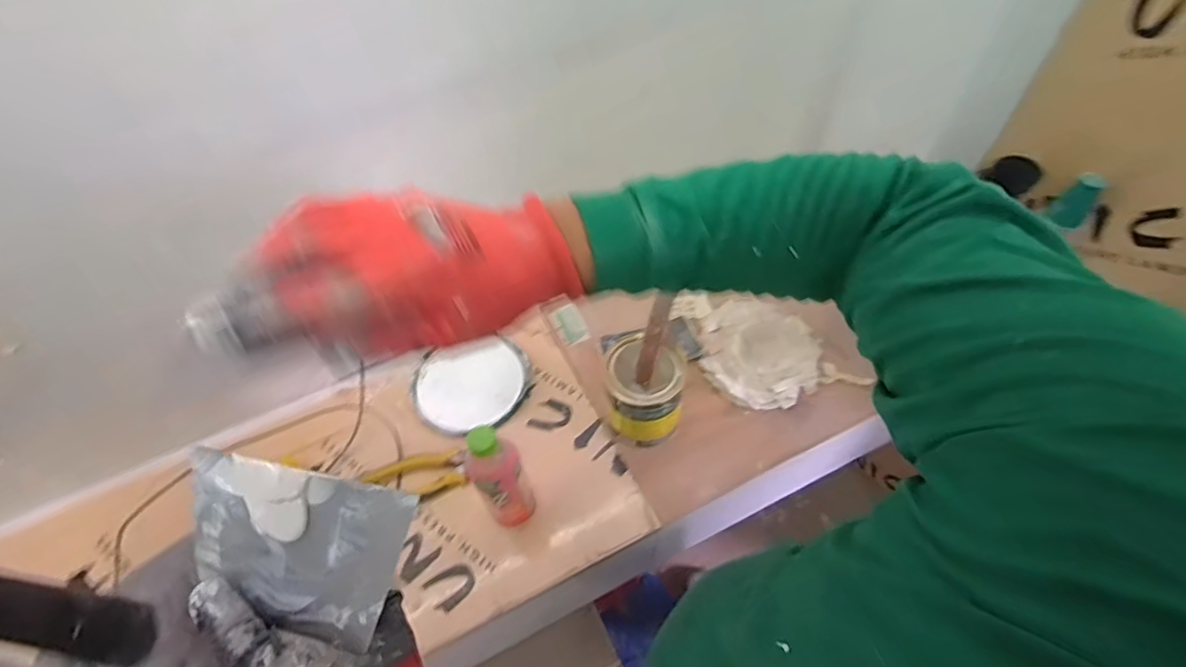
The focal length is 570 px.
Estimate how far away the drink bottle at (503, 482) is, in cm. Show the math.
Endpoints: (475, 428), (522, 523)
Real size ≈ 12.3 cm
Size in the image = √((522 − 475)² + (523 − 428)²) = 106 px
Depth = focal length × real size / size in the image = 570 × 12.3 / 106 = 66.1 cm
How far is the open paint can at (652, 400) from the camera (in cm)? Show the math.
Endpoints: (642, 331), (642, 445)
Real size ≈ 15.3 cm
Size in the image = 445 − 331 = 114 px
Depth = focal length × real size / size in the image = 570 × 15.3 / 114 = 76.5 cm
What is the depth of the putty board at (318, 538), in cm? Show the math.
Endpoints: (191, 452), (414, 517)
Real size ≈ 13.9 cm
Size in the image = √((414 − 191)² + (517 − 452)²) = 232 px
Depth = focal length × real size / size in the image = 570 × 13.9 / 232 = 34.2 cm
